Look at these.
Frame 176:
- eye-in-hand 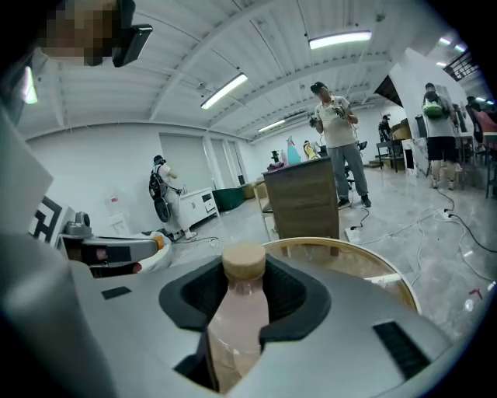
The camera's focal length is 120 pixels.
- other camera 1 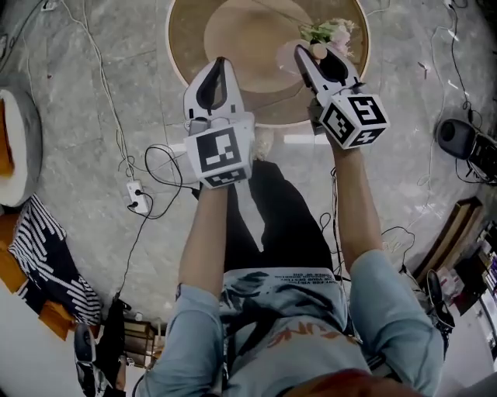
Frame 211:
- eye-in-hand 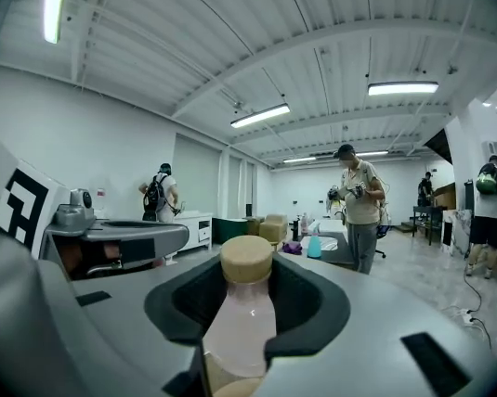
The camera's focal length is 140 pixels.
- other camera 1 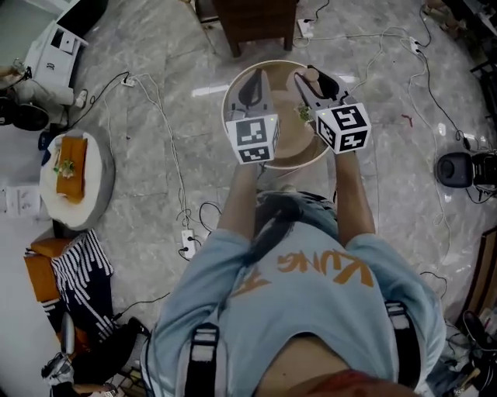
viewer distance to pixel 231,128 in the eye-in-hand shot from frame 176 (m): 4.25
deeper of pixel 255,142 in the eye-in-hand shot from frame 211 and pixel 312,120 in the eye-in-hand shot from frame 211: pixel 255,142 in the eye-in-hand shot from frame 211
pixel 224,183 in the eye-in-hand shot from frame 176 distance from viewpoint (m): 4.20
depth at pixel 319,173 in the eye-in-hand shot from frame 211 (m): 4.58
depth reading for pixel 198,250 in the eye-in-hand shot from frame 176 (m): 1.49
